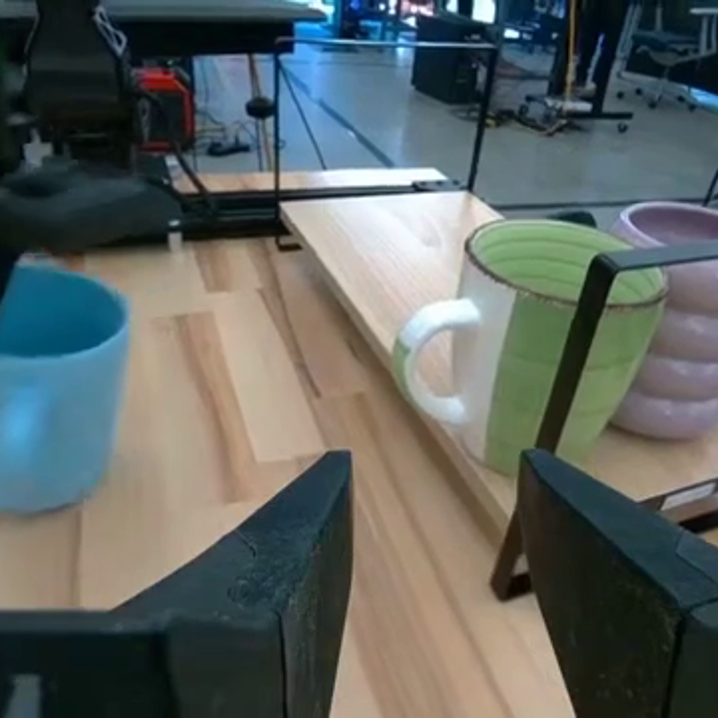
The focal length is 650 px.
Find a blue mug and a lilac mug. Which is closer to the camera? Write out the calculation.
Blue mug: at (24, 381), depth ≈ 26.9 cm
Lilac mug: at (699, 365), depth ≈ 31.4 cm
Depths: 26.9 < 31.4
Answer: blue mug
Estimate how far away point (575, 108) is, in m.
4.02
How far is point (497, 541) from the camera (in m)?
0.34
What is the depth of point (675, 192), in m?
3.29
